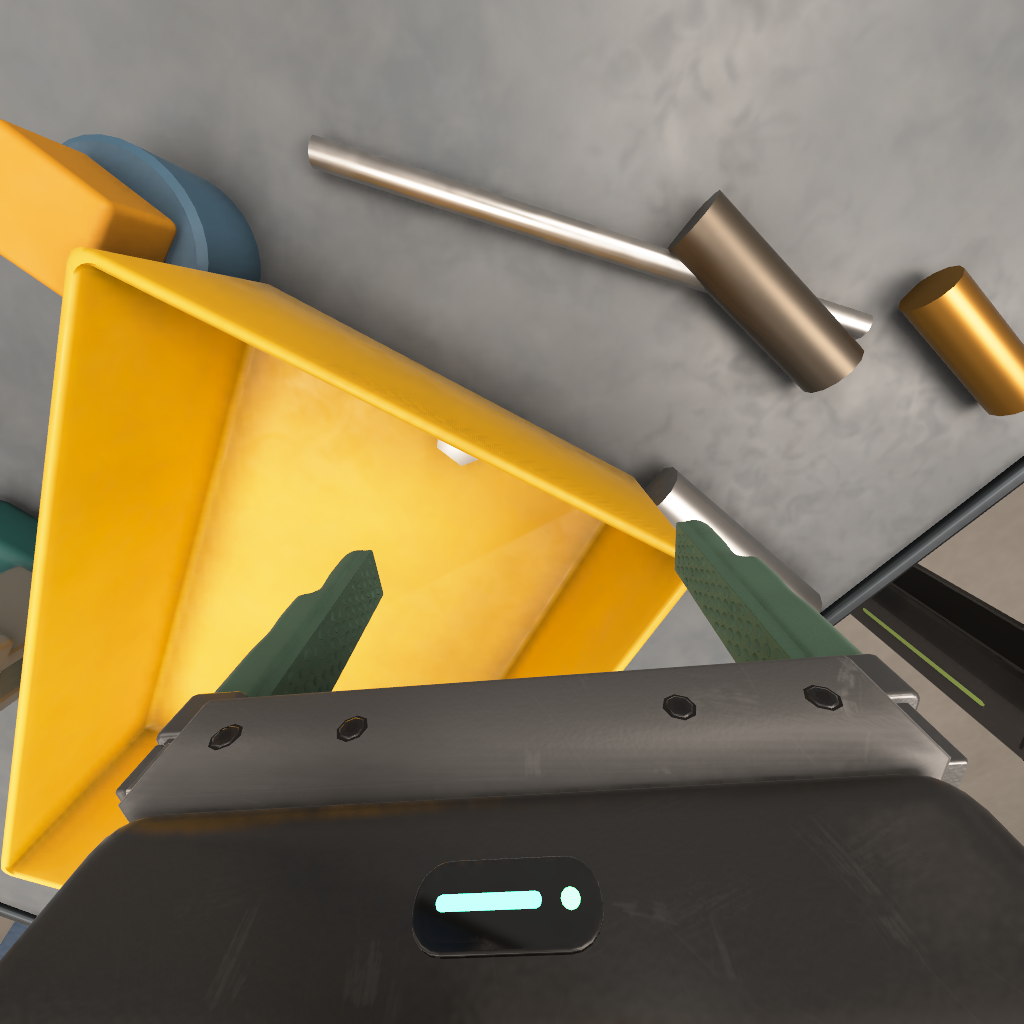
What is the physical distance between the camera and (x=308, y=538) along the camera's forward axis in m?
0.473

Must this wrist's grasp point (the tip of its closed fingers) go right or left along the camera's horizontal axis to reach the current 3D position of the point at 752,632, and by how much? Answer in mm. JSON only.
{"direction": "right", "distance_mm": 54}

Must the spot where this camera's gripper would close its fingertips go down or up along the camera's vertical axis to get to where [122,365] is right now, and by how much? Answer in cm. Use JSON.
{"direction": "up", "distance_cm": 11.2}

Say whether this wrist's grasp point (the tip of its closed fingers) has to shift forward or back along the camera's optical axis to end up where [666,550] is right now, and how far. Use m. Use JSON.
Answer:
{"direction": "forward", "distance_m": 0.118}

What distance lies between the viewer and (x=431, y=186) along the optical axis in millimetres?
341

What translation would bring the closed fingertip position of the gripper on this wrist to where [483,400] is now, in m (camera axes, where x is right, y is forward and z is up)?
(-0.031, 0.239, 0.121)

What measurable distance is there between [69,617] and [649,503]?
47.0cm

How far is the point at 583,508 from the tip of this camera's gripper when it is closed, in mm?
117

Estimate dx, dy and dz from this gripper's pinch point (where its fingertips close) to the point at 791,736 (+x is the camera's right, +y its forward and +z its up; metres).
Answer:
(0.033, -0.104, -0.013)

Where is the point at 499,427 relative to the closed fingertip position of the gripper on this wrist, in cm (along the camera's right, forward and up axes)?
(-1.4, 16.9, 8.2)

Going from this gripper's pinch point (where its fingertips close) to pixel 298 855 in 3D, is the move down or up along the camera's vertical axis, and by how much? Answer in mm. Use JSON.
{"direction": "down", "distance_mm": 22}

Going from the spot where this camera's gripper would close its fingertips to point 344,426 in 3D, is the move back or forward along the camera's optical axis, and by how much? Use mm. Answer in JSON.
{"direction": "forward", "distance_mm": 264}

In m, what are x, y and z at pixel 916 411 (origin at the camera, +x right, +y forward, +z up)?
(0.391, 0.420, 0.097)

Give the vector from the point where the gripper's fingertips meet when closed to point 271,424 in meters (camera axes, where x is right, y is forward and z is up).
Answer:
(-0.240, 0.264, 0.104)

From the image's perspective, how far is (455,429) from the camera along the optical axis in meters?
0.264

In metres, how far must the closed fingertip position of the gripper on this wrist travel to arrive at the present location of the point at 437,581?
0.345

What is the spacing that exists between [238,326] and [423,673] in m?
0.431

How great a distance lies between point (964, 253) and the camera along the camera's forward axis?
37.0 centimetres

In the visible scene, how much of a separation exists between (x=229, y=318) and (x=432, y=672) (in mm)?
434

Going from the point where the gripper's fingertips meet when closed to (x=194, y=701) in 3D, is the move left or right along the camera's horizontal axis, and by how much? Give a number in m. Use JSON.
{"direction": "left", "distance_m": 0.071}
